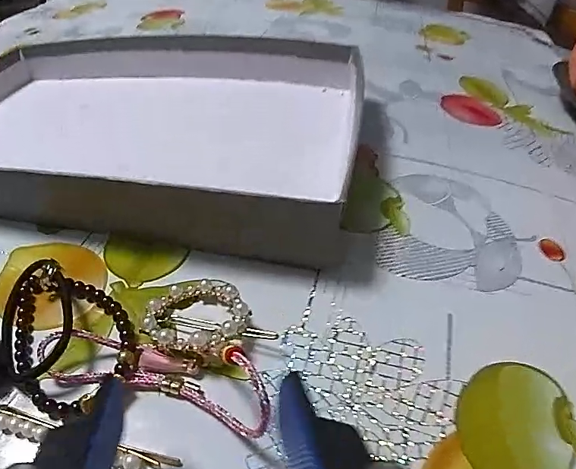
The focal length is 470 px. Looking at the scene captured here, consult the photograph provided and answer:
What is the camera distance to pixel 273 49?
1.083 feet

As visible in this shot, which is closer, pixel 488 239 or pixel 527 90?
pixel 488 239

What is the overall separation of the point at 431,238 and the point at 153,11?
49.3 centimetres

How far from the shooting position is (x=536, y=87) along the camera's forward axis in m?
0.409

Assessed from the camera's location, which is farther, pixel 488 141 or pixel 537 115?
pixel 537 115

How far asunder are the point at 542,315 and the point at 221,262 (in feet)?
0.492

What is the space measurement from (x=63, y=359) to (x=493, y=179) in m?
0.256

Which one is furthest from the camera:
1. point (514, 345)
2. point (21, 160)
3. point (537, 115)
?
point (537, 115)

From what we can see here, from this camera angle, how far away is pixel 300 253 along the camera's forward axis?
0.643ft

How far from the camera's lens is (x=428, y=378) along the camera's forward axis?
0.164 metres

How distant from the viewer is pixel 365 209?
0.239 meters

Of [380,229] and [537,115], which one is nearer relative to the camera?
[380,229]

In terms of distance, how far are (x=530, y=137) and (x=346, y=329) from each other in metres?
0.247

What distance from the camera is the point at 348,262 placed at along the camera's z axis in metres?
0.209

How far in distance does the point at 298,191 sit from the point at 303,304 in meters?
0.073

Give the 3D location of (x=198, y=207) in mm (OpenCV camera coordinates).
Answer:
(-36, -11, 189)

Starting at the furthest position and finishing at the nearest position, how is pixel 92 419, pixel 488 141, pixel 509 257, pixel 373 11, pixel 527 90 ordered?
pixel 373 11
pixel 527 90
pixel 488 141
pixel 509 257
pixel 92 419

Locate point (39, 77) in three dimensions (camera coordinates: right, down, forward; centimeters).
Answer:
(-22.1, -15.0, 36.9)

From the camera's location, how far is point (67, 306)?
0.555ft

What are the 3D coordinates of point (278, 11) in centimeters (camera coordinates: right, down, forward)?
(-0.2, -27.7, 53.7)

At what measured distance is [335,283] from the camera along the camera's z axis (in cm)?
19.8

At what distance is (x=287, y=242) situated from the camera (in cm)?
19.3

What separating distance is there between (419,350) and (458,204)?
0.347 ft
